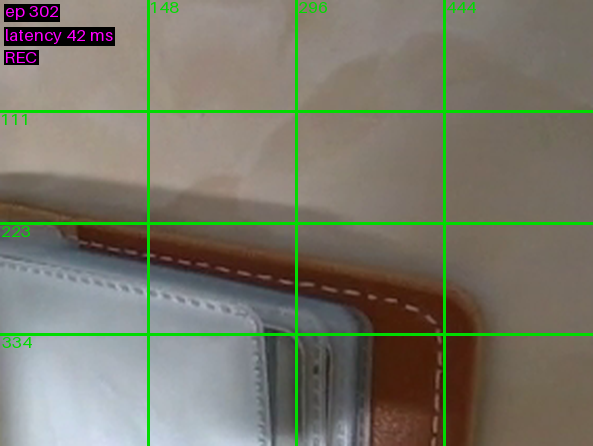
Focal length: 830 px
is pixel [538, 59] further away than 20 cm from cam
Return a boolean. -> false
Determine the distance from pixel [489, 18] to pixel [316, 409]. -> 4.9 cm
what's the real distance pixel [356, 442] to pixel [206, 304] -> 2.6 cm
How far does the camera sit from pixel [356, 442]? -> 10.6 cm
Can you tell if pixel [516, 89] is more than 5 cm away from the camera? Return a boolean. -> true
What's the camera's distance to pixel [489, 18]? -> 8.9 cm
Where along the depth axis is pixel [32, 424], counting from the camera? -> 12.4 cm
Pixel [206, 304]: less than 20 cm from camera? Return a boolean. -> true
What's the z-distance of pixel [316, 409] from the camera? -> 10.4 cm
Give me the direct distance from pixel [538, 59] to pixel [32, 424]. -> 8.9 cm
